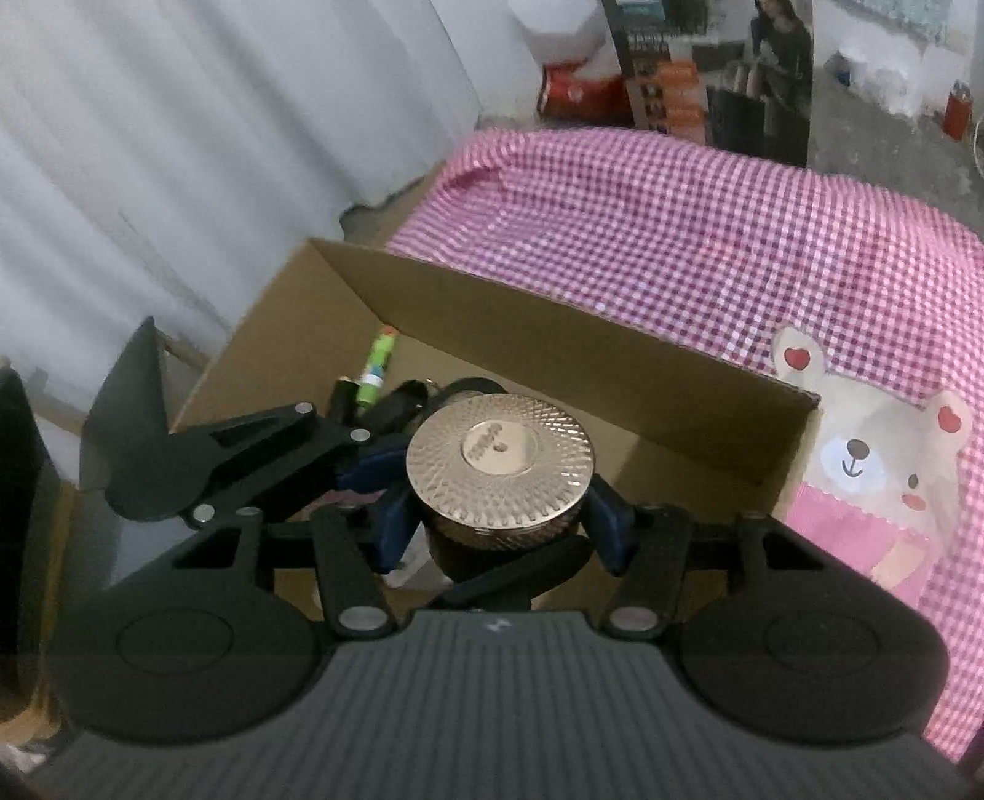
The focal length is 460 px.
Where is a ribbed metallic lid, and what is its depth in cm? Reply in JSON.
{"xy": [493, 462], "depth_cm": 11.5}
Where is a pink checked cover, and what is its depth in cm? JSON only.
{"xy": [712, 251], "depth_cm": 30.1}
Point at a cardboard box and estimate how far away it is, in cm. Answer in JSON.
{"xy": [702, 434], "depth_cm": 21.1}
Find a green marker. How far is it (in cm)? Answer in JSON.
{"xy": [370, 381], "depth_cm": 33.9}
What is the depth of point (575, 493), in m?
0.107
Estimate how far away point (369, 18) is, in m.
0.915
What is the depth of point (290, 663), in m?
0.044
